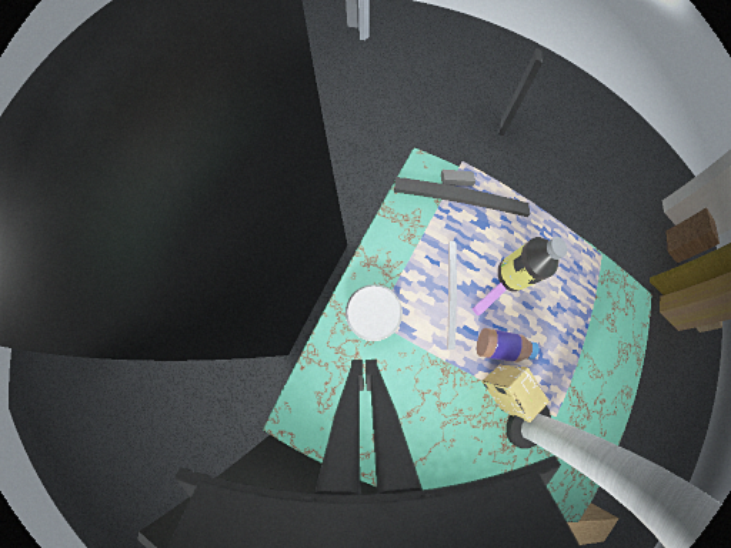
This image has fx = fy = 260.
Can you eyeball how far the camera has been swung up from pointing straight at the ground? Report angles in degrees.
16
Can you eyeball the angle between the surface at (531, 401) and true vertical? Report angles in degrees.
90
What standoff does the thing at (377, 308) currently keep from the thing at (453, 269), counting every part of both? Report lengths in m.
0.08
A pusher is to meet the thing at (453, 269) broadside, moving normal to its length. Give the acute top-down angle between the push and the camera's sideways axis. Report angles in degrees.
7
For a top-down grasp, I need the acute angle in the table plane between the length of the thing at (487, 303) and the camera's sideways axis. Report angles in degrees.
36
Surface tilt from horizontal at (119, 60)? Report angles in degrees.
90
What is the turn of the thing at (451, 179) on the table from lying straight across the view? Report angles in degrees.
1
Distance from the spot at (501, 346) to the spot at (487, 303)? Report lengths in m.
0.08
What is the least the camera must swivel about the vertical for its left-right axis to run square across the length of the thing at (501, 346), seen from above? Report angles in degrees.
74
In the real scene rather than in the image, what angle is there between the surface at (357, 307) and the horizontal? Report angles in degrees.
1
